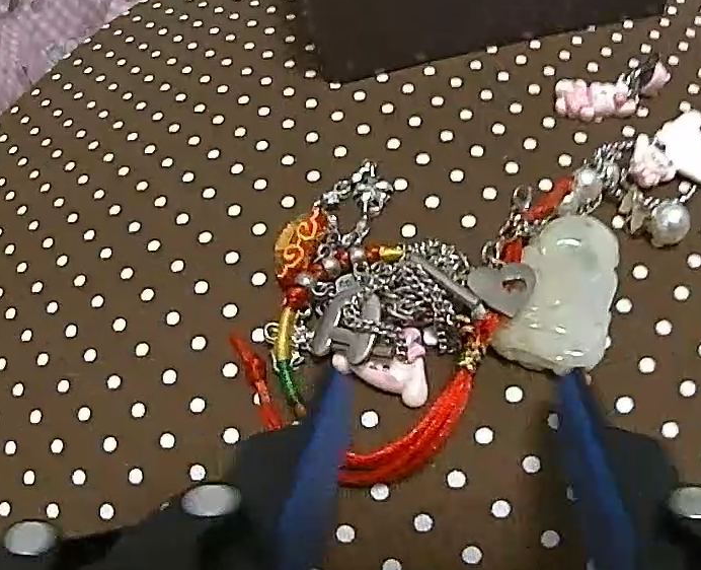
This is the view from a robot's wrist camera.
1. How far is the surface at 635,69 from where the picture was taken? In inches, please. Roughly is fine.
In camera coordinates, the surface at 635,69 has a depth of 8 in.
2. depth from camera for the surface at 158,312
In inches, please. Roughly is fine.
Measured from the camera, the surface at 158,312 is 7 in away.
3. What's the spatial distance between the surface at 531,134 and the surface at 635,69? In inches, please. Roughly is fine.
Measured point to point, the surface at 531,134 and the surface at 635,69 are 2 in apart.
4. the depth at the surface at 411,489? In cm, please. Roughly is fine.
From the lens, the surface at 411,489 is about 13 cm away.
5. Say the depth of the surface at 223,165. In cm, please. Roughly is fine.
The depth of the surface at 223,165 is 19 cm.
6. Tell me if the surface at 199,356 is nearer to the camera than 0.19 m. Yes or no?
yes
